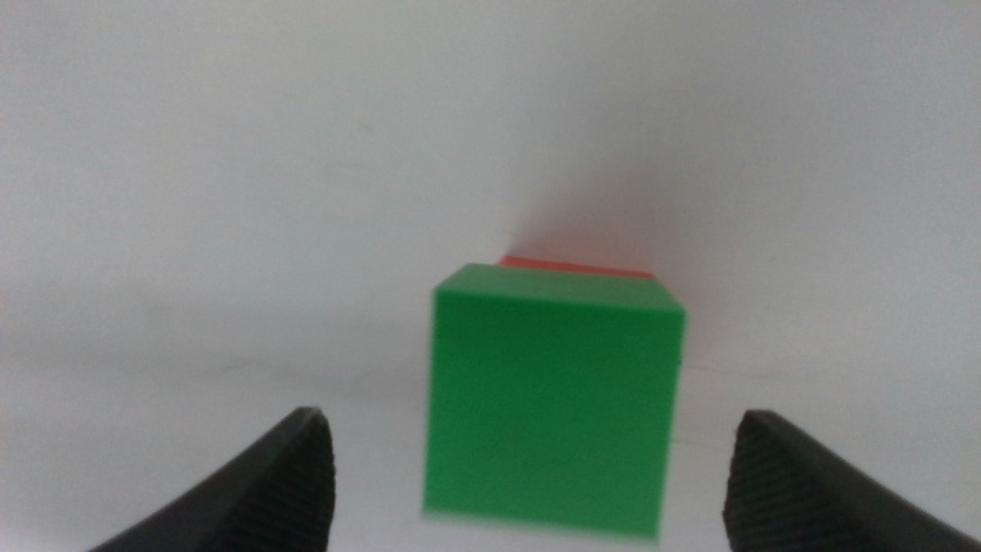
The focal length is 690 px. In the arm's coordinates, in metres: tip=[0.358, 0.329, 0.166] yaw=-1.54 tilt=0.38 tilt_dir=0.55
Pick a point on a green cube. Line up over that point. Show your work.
Green cube: at (557, 342)
Where the gripper would land: (546, 424)
Offset right in the image ≈ 0.001 m
Offset up in the image ≈ 0.016 m
Image right, in the arm's axes = (cos(yaw), sin(yaw)) = (cos(-1.54), sin(-1.54)) = (0.031, -1.000)
Image up, in the arm's axes = (-sin(yaw), cos(yaw)) = (1.000, 0.031)
Move = offset right × image right + offset up × image up = 0.001 × (0.031, -1.000) + 0.016 × (1.000, 0.031) = (0.016, -0.001) m
New position = tip + move = (0.358, 0.329) + (0.016, -0.001) = (0.374, 0.328) m
Distance to move = √(0.016² + (-0.001)²) = 0.016 m
Lined up already (within 0.02 m)? 0.016 < 0.02, so yes
